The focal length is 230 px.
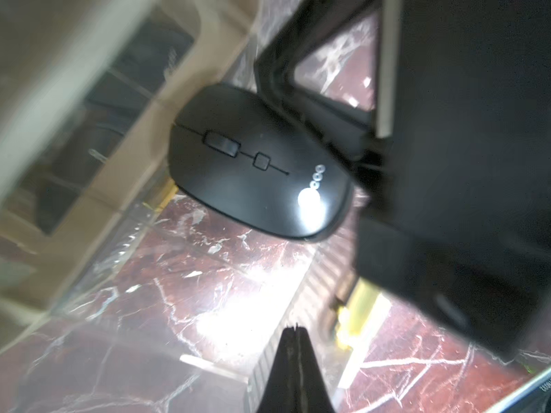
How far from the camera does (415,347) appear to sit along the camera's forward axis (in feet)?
0.849

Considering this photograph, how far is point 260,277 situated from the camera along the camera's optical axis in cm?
22.7

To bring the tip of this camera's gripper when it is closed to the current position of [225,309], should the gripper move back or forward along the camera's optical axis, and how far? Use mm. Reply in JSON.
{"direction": "forward", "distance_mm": 129}

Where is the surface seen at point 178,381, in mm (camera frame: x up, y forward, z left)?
(-152, 222, 88)

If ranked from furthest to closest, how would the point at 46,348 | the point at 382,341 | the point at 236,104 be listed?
the point at 382,341 > the point at 46,348 > the point at 236,104

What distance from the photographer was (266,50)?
0.091 metres

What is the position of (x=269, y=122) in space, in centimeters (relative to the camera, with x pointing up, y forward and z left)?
(3.5, 10.5, 0.2)

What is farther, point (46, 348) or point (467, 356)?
point (467, 356)

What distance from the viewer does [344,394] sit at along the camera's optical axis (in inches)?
9.75

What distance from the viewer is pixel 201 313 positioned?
22.2cm

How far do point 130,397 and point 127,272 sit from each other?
0.349ft

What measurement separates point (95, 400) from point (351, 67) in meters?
0.372

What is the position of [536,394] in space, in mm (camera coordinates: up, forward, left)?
(-239, 285, -354)

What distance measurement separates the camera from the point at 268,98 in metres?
0.101

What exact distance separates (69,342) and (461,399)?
42.8cm

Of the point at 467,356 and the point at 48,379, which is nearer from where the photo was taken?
the point at 48,379

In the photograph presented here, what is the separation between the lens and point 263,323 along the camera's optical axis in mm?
230

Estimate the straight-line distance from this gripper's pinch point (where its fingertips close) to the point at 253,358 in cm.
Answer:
16.6

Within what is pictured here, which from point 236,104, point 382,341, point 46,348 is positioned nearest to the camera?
point 236,104

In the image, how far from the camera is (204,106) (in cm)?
10.7

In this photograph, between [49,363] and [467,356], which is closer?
[49,363]

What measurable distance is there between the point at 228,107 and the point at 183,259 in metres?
0.153

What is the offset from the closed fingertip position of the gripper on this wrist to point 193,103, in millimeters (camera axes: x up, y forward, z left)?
(94, 12, 44)

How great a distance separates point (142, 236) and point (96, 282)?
0.164ft

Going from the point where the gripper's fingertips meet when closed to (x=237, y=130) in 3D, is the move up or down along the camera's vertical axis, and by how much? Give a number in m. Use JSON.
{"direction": "up", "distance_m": 0.082}

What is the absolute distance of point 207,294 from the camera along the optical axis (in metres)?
0.221

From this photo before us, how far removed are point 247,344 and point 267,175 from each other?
188mm
